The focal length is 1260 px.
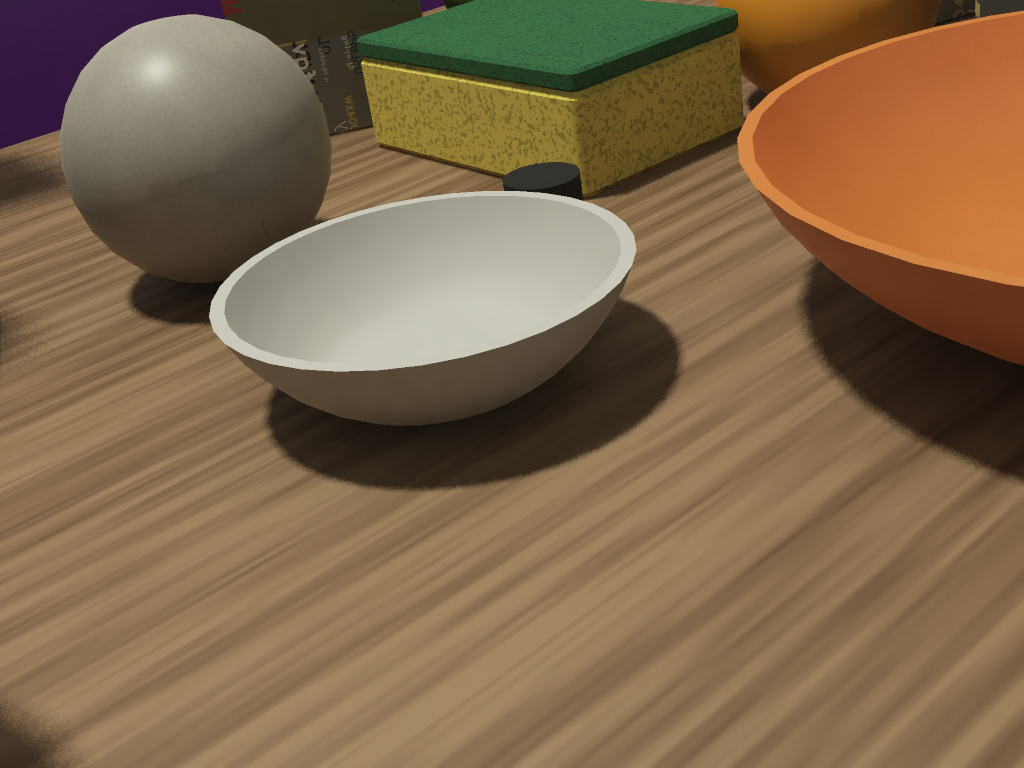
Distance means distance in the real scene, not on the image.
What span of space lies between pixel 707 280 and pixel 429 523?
4.10 inches

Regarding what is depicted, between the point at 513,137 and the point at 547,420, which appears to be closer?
the point at 547,420

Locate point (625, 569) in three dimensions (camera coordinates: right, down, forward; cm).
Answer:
(1.8, 2.9, 19.9)

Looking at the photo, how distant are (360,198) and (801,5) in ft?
0.45

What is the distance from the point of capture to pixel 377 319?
0.928 ft

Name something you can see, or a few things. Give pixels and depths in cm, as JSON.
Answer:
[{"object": "bowl", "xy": [427, 303], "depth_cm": 28.6}, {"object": "sponge", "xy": [557, 85], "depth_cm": 33.5}]

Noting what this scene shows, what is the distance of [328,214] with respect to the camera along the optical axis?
14.42 inches

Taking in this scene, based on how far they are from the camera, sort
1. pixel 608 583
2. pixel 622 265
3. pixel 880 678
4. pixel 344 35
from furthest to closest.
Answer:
pixel 344 35 → pixel 622 265 → pixel 608 583 → pixel 880 678

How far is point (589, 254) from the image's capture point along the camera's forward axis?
0.878 ft

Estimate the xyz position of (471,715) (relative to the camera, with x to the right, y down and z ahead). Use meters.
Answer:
(-0.006, 0.046, 0.175)

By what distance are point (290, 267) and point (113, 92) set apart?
0.06 meters

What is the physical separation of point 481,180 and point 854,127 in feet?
0.39

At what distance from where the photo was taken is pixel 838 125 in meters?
0.29

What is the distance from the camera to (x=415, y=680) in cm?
18.3

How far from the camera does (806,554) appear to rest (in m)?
0.20

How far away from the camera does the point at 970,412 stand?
22.5 centimetres

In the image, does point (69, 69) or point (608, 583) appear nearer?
point (608, 583)

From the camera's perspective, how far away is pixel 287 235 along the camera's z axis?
0.31m
